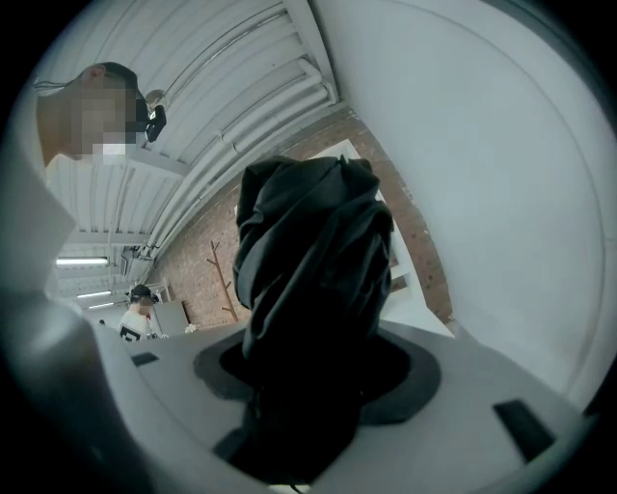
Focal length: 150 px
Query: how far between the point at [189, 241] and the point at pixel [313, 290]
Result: 253 centimetres
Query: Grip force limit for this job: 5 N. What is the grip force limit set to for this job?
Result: 5 N
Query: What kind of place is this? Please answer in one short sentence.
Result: It is an indoor room with a white ribbed ceiling, exposed pipes and a brick wall.
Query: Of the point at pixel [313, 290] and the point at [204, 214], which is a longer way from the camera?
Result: The point at [204, 214]
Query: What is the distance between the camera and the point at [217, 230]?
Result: 158 centimetres
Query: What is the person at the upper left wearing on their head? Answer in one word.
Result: Cap
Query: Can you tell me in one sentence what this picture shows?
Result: A fisheye view shows a bundle of black fabric in the centre, with a person in a cap close by on the left and another person further back in a room with a brick wall.
